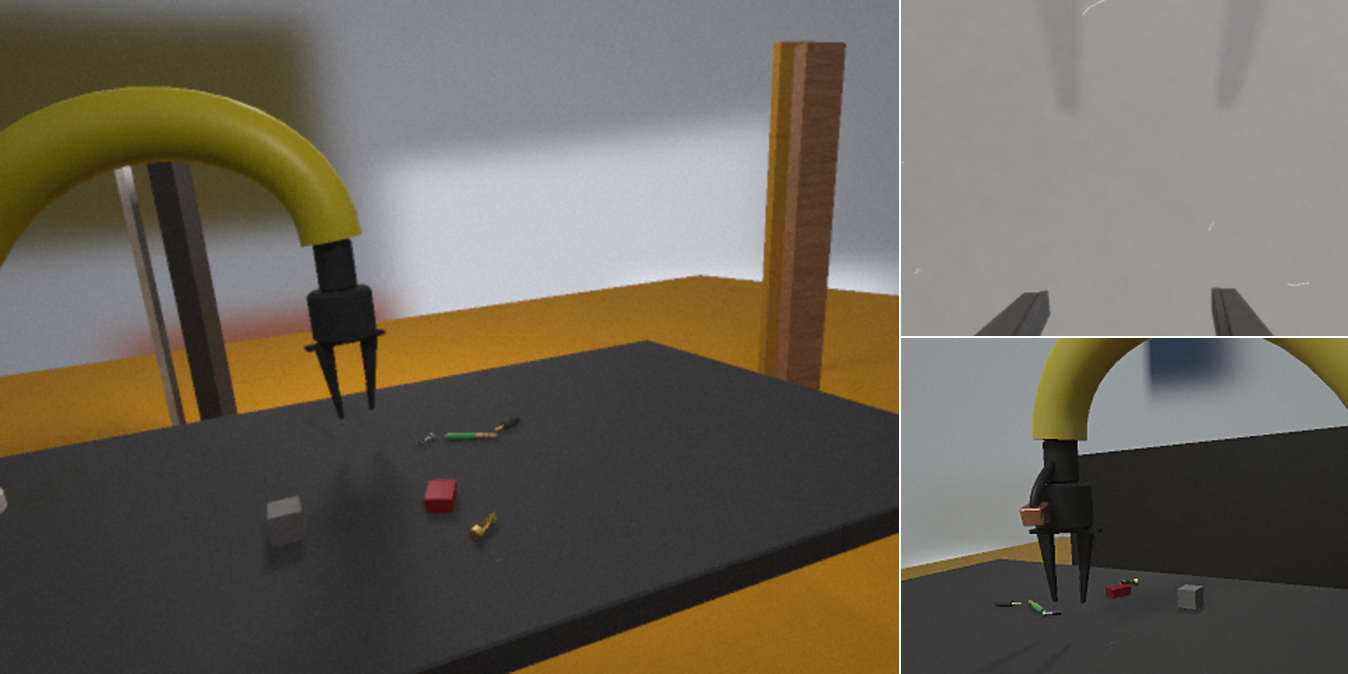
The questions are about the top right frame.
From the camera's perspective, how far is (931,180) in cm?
16.8

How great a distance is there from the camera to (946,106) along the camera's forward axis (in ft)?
0.536

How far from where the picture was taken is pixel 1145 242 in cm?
16.7

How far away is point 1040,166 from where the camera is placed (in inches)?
6.48

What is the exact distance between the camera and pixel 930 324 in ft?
0.579

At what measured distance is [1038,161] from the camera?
16.4 centimetres

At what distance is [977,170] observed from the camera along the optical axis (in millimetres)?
166

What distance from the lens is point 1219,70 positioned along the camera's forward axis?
156 mm
